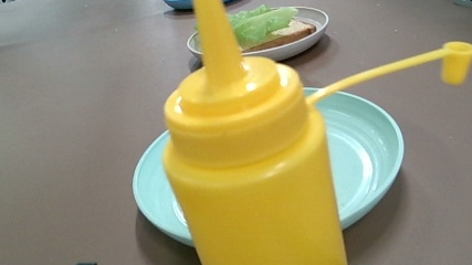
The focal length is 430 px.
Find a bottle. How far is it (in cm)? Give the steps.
Pixel: (254, 218)
Opposite edges: (174, 191), (331, 165)
Size in pixels = sqrt((331 - 174)^2 + (191 - 165)^2) = 159 px
True size: about 4.1 cm
Depth = focal length * true size / size in pixels = 430 * 4.1 / 159 = 11.1 cm
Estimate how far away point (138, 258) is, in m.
0.281
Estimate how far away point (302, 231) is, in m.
0.109
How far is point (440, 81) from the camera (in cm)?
42.3
